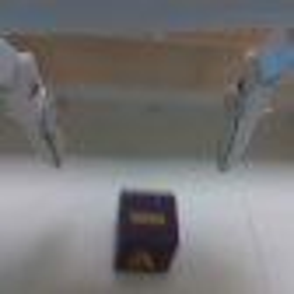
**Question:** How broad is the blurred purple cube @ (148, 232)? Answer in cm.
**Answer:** 3.2 cm.

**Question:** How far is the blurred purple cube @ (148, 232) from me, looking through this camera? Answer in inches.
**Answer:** 8.2 in.

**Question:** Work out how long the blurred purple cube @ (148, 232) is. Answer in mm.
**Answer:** 48 mm.

